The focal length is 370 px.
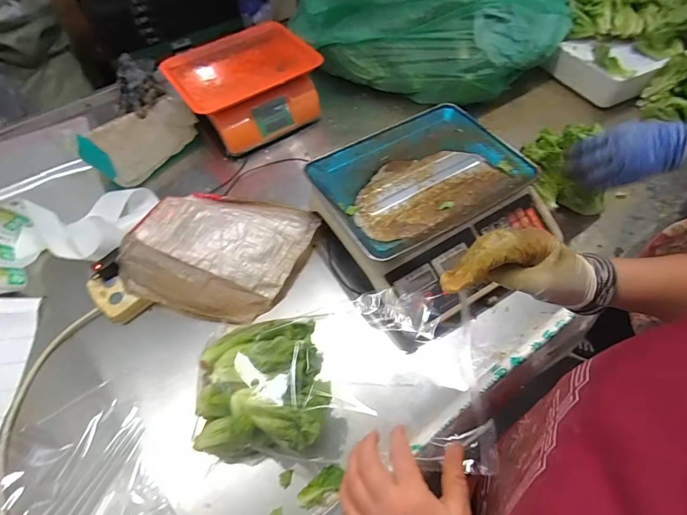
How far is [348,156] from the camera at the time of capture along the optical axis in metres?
0.643

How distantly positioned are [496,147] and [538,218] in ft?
0.460

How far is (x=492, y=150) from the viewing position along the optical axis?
633 mm

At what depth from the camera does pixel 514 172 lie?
60.7cm

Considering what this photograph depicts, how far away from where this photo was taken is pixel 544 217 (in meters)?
0.610

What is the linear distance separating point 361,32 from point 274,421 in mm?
829

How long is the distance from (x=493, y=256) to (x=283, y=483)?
0.377m

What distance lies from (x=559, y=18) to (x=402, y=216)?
0.638 m

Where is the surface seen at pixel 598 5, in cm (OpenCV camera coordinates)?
(61.8, -61.2, 88.9)

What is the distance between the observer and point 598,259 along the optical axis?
0.351 m

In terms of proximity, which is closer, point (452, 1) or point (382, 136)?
point (382, 136)

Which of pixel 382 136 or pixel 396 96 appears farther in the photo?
pixel 396 96

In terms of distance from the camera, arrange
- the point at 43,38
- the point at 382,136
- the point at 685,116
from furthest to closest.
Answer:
the point at 43,38, the point at 685,116, the point at 382,136

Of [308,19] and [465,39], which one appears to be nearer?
[465,39]

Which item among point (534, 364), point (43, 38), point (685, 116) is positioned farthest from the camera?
point (43, 38)

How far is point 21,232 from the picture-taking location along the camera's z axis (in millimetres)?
684

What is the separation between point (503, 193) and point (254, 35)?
659 mm

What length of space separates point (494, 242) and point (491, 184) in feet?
0.971

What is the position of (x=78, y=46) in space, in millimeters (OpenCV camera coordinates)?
(-1059, -842, 1465)

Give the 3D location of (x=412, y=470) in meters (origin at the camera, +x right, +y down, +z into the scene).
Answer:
(0.058, 0.180, 0.310)

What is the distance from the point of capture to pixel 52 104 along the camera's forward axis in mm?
1390

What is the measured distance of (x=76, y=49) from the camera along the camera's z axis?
4.819 feet

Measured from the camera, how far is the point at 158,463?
49.4 cm
